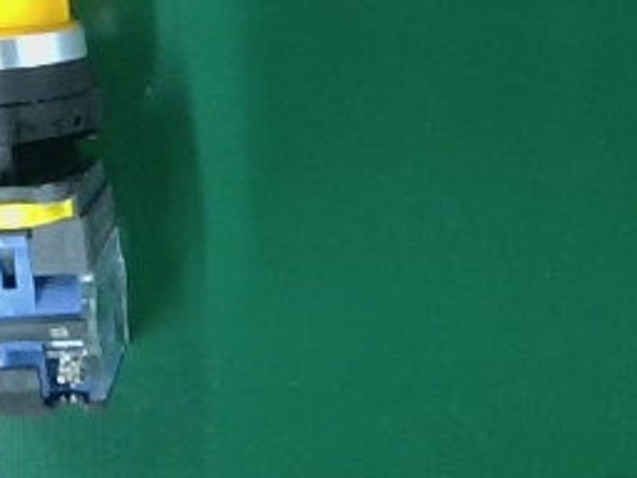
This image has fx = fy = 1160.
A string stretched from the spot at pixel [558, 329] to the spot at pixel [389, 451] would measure 40mm.
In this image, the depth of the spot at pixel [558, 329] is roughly 232mm.
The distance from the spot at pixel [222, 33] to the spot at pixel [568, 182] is 71mm.
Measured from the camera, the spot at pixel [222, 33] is 218mm away.
